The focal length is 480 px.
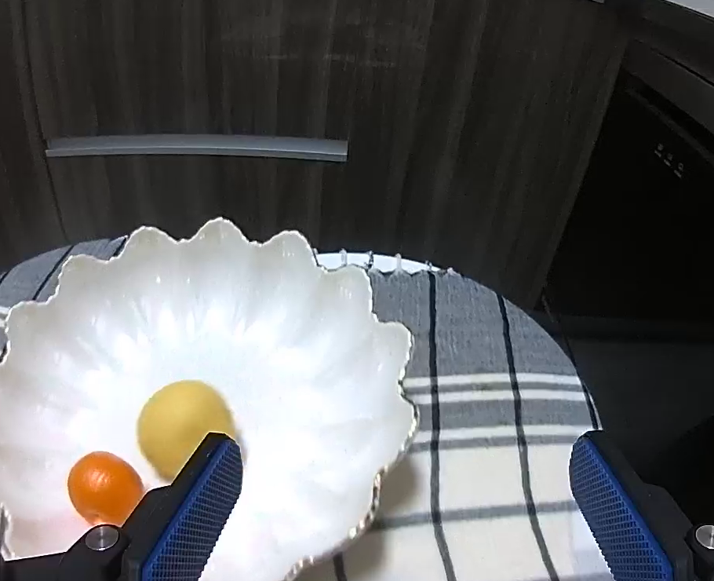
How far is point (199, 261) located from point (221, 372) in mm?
88

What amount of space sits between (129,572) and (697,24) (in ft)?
2.188

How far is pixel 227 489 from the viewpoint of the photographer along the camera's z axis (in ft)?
0.343

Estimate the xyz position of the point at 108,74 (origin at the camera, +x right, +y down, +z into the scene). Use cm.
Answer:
(-42.4, -36.1, 67.8)

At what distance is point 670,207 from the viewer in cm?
49.6

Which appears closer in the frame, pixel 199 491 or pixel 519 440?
pixel 199 491

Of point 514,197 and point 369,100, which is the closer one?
point 369,100

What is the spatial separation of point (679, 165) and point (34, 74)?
1013mm

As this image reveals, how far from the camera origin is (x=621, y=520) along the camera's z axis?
0.248 feet

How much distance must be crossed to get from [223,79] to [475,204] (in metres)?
0.481

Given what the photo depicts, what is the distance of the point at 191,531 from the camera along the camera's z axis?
0.082m

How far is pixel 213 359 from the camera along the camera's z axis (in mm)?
348

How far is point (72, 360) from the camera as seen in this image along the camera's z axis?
31.0 centimetres

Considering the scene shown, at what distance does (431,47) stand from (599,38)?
0.886ft

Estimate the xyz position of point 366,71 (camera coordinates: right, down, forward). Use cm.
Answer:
(0.9, -33.4, 68.6)

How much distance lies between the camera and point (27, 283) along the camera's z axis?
15.71 inches

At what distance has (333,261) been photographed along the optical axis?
454mm

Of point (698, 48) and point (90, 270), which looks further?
point (698, 48)

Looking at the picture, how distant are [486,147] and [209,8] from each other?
1.643 feet

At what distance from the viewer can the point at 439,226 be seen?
34.13 inches

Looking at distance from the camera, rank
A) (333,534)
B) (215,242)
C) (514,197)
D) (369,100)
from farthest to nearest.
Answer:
(514,197) → (369,100) → (215,242) → (333,534)

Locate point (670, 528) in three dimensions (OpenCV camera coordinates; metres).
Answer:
(0.055, 0.042, 0.065)

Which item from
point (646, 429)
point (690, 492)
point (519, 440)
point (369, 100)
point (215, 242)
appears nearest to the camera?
point (519, 440)
